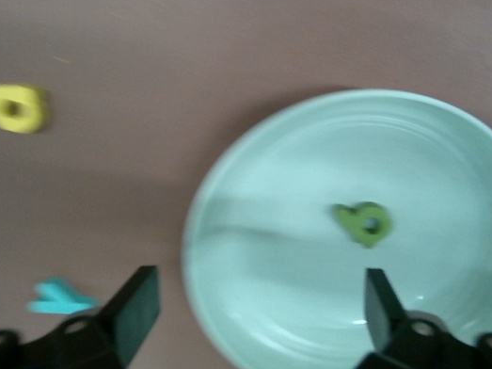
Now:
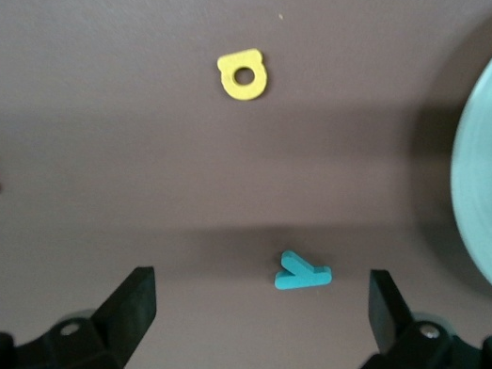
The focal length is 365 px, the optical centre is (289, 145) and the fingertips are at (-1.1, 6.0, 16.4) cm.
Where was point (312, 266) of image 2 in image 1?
[76, 295]
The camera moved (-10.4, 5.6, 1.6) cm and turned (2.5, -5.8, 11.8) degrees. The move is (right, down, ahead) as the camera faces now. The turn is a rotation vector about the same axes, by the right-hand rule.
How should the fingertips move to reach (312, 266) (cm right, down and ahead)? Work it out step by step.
In image 1: (76, 295)
Lens distortion: small
Corrected for the turn = (76, 295) rotated by (-2.5, 5.8, -11.8) degrees = (154, 342)
Disparity in x = 154 - 312 = -158 px
Pixels from centre = 154 - 289 = -135 px
Depth = (focal length * move right - pixels from centre * move ahead) / disparity = (365 * (-10.4) - (-135) * 1.6) / (-158) = (-3796 - (-216)) / (-158) = -3580 / (-158) = 22.7 cm
Right of the camera = (x - centre x) * depth / focal length = (312 - 289) * 22.7 / 365 = 1.4 cm
Down from the camera = (y - centre y) * depth / focal length = (266 - 145) * 22.7 / 365 = 7.5 cm
From the fingertips = (right, down, depth) - fingertips = (1.4, 7.5, 22.7) - (-1.1, 6.0, 16.4) = (2.5, 1.5, 6.3) cm
Is that point where the fingertips would close? no
